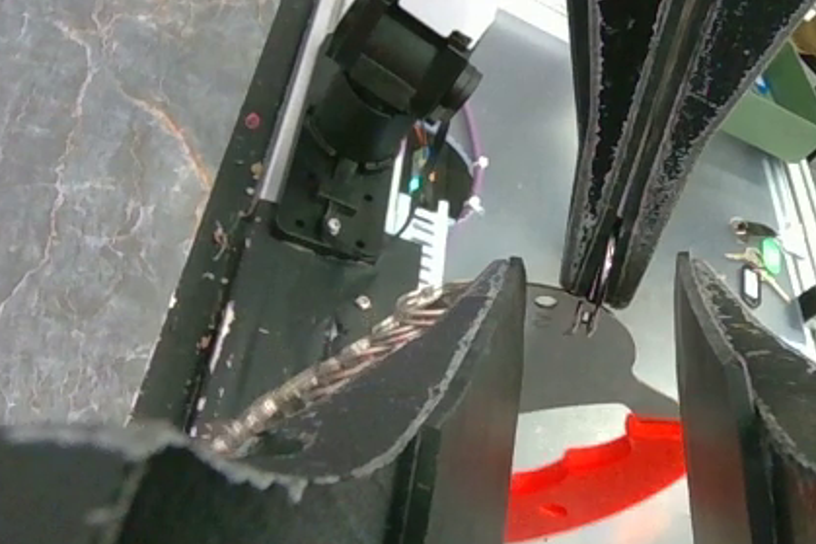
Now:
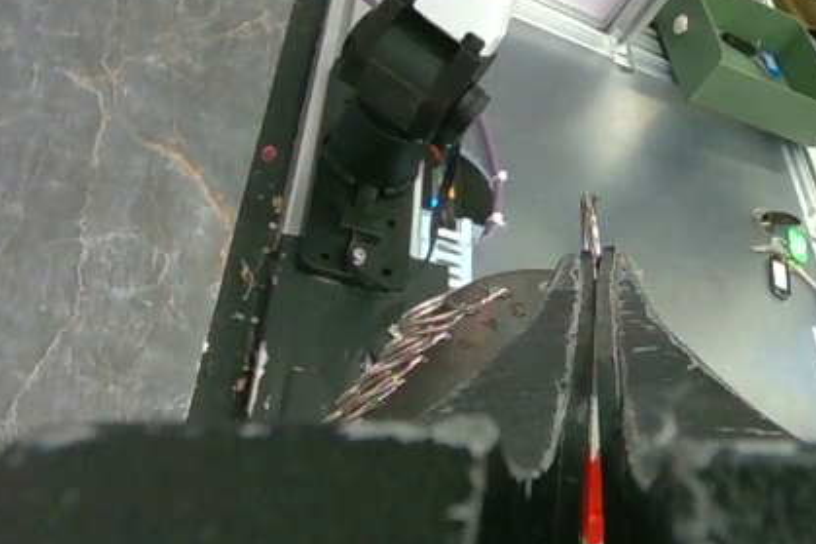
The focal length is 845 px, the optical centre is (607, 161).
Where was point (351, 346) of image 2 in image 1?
[318, 312]
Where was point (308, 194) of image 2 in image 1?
[288, 162]
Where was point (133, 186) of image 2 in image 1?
[114, 138]
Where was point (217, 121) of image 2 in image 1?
[203, 84]
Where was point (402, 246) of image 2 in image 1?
[377, 221]
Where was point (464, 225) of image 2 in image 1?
[441, 207]
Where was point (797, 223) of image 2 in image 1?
[772, 235]
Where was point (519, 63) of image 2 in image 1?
[510, 56]
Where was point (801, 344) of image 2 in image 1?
hidden
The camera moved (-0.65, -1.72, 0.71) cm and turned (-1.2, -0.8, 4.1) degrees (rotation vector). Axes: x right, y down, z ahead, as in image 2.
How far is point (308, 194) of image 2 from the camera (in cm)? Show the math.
Same point in image 1: (288, 162)
Lens distortion: small
Corrected for the turn = (288, 162) rotated by (1.2, 0.8, -4.1) degrees = (302, 167)
Shift in y = 167 - 194 = -27 px
Pixels from centre = 167 - 161 = 6 px
Depth = (focal length * move down - pixels from centre * move ahead) / shift = (845 * (-1.72) - 6 * 0.71) / (-27) = (-1453.4 - 4.26) / (-27) = -1457.66 / (-27) = 54.0 cm
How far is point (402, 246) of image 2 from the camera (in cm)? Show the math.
Same point in image 1: (377, 221)
Lens distortion: small
Corrected for the turn = (377, 221) rotated by (1.2, 0.8, -4.1) degrees = (394, 219)
Shift in y = 219 - 246 = -27 px
Pixels from centre = 219 - 161 = 58 px
Depth = (focal length * move down - pixels from centre * move ahead) / shift = (845 * (-1.72) - 58 * 0.71) / (-27) = (-1453.4 - 41.18) / (-27) = -1494.58 / (-27) = 55.4 cm
